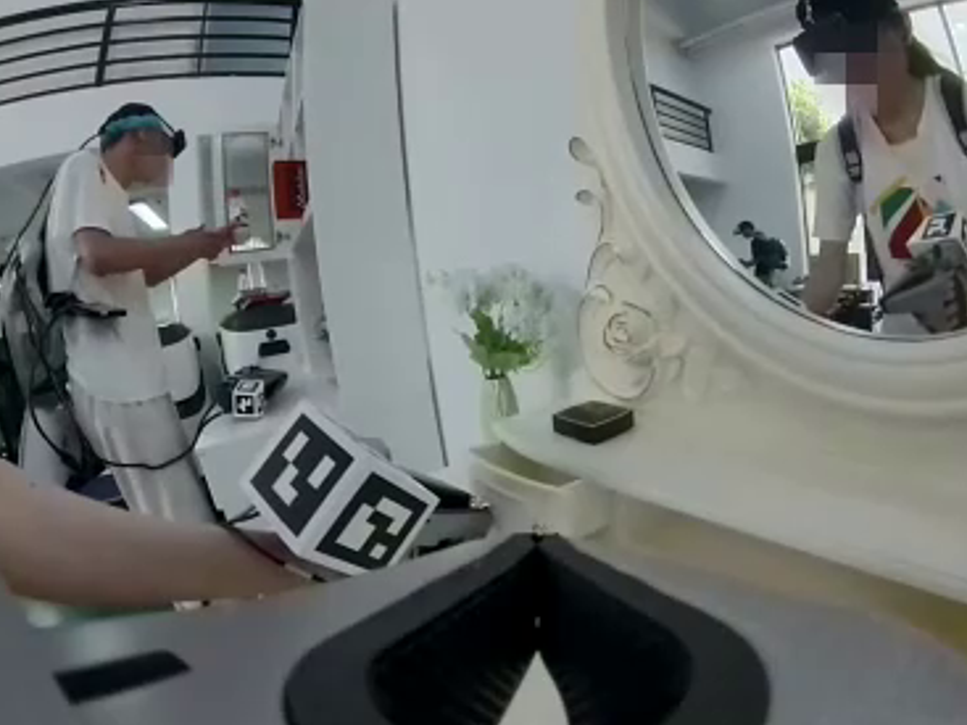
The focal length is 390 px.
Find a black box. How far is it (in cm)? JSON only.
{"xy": [594, 420], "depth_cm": 38.8}
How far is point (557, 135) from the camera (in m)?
0.477
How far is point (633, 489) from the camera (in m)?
0.291
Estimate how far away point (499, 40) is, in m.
0.544
